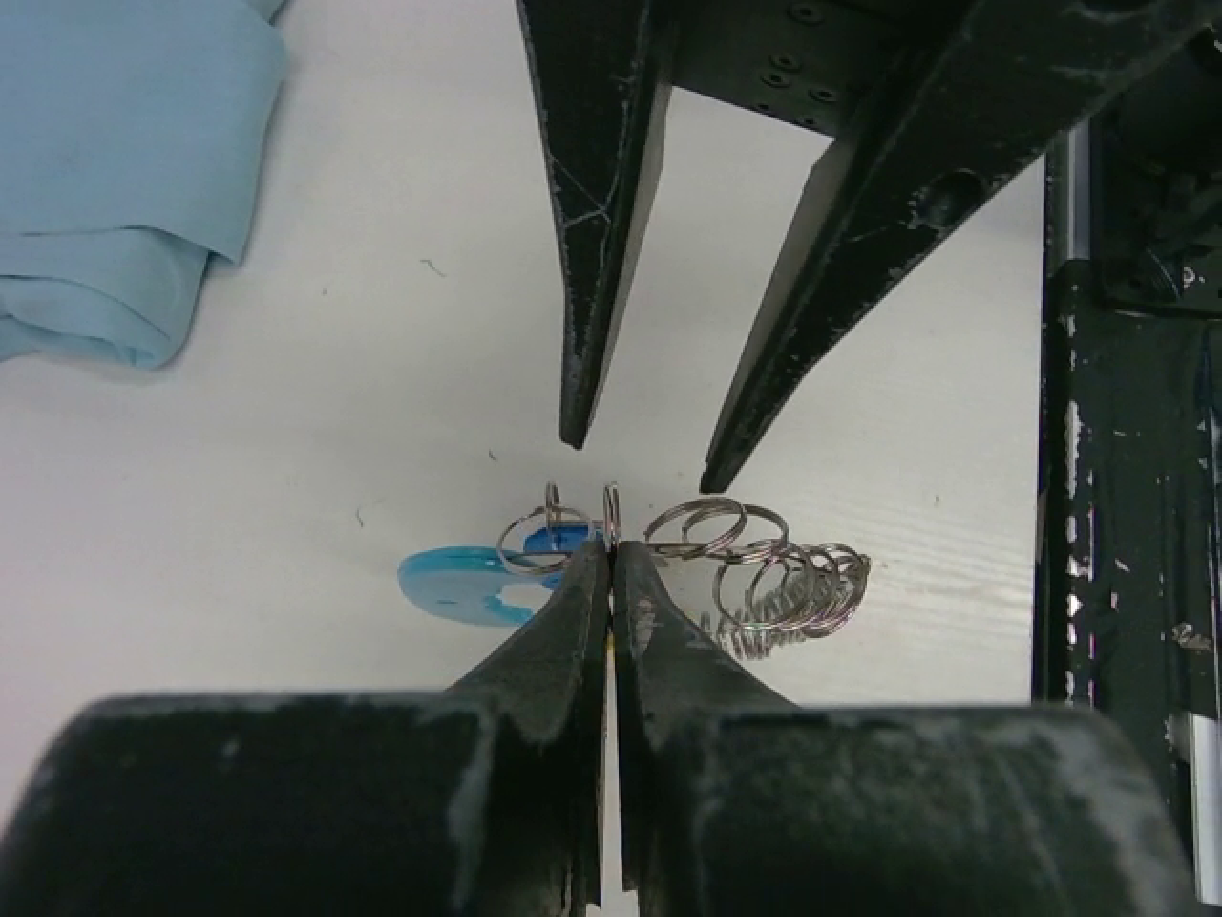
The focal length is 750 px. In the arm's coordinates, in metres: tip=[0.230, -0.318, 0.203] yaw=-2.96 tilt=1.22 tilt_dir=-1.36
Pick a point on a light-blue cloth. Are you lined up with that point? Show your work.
Light-blue cloth: at (134, 100)
Going straight down, the gripper lands at: (658, 642)
Offset right in the image ≈ -0.259 m
Offset up in the image ≈ 0.269 m
Image right, in the arm's axes = (cos(yaw), sin(yaw)) = (cos(-2.96), sin(-2.96)) = (-0.984, -0.181)
Image up, in the arm's axes = (-sin(yaw), cos(yaw)) = (0.181, -0.984)
Move = offset right × image right + offset up × image up = -0.259 × (-0.984, -0.181) + 0.269 × (0.181, -0.984) = (0.304, -0.218) m
New position = tip + move = (0.230, -0.318) + (0.304, -0.218) = (0.534, -0.536) m
Length of the move = √(0.304² + (-0.218)²) = 0.374 m
Lined up (within 0.02 m)? 0.374 ≥ 0.02, so no
